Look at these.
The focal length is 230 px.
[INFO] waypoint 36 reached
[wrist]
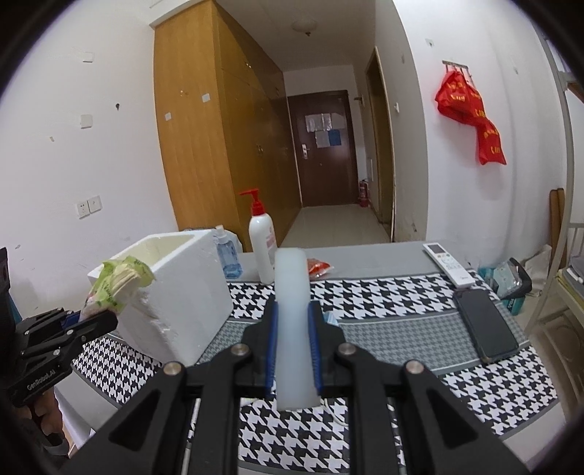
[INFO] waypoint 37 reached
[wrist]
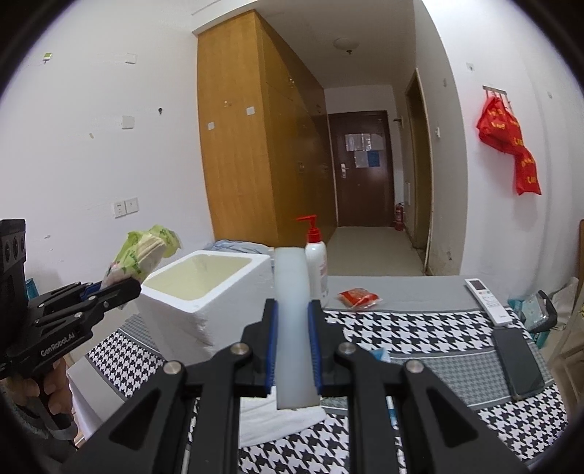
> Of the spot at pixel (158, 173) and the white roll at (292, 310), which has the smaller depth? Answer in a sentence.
When the spot at pixel (158, 173) and the white roll at (292, 310) are compared by distance to the camera, the closer is the white roll at (292, 310).
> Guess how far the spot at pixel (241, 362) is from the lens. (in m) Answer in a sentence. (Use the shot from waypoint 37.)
Relative to the camera, the spot at pixel (241, 362) sits at a depth of 0.073 meters.
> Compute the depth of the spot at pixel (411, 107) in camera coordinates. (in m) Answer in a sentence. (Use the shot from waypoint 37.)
Along the camera's viewing axis, the spot at pixel (411, 107) is 2.001 meters out.
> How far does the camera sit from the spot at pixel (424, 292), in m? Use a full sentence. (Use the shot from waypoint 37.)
The distance from the camera to the spot at pixel (424, 292) comes out to 0.463 meters.
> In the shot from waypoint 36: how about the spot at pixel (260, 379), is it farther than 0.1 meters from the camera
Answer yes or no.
No.
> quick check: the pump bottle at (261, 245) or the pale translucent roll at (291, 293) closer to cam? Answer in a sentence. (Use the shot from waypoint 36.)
Of the pump bottle at (261, 245) and the pale translucent roll at (291, 293), the one in front from the camera's view is the pale translucent roll.
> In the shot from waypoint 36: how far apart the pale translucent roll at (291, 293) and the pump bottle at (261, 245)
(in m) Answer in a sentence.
The pale translucent roll at (291, 293) and the pump bottle at (261, 245) are 0.319 meters apart.
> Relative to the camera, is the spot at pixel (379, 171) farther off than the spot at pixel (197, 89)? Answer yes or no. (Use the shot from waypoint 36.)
Yes.
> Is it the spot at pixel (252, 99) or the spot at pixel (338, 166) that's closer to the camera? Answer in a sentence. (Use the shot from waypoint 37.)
Measured from the camera, the closer of the spot at pixel (252, 99) and the spot at pixel (338, 166) is the spot at pixel (252, 99).
